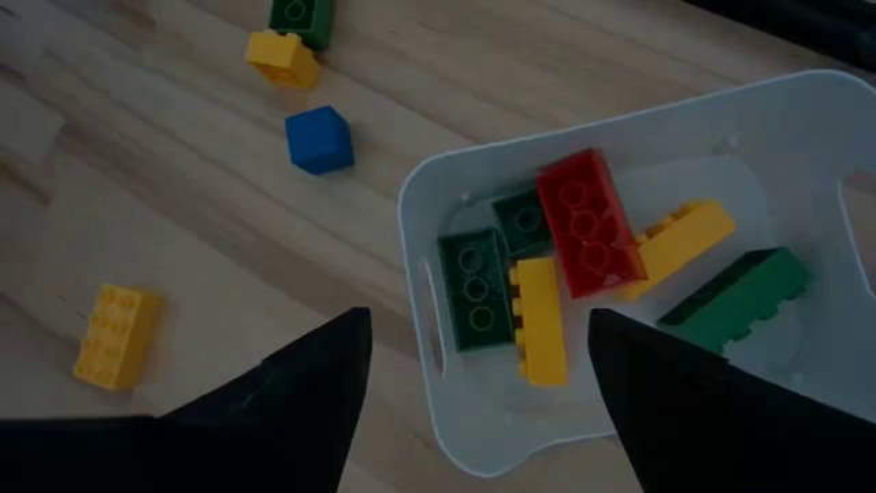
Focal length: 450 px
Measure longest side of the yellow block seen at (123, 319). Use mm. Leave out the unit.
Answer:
65
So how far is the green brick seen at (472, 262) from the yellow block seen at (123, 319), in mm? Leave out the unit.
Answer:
229
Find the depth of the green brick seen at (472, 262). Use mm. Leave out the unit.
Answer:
246
